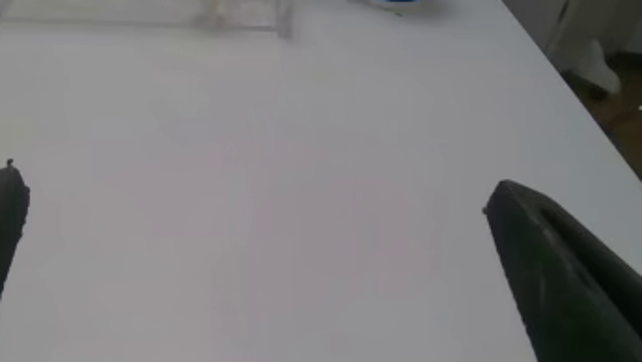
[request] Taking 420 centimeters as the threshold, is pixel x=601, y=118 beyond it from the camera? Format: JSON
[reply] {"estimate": false}
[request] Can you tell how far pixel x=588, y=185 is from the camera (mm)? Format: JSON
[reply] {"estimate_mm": 391}
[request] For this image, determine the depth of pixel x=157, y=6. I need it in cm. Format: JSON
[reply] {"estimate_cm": 47.5}
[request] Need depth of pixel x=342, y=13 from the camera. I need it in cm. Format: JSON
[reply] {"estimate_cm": 52.3}
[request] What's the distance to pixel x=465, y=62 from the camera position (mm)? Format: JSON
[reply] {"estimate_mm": 487}
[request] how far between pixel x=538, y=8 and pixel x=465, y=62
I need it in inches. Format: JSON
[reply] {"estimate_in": 52.0}
